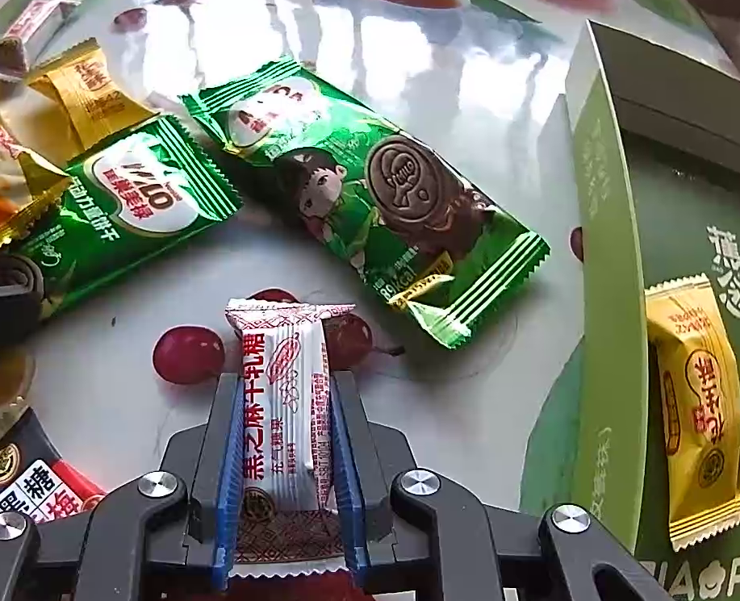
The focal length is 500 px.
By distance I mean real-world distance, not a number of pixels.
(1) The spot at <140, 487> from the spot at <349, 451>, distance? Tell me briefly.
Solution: approx 4 cm
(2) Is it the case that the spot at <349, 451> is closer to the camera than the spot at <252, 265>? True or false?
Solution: true
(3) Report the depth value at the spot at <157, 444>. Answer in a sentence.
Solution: It's about 12 cm away.
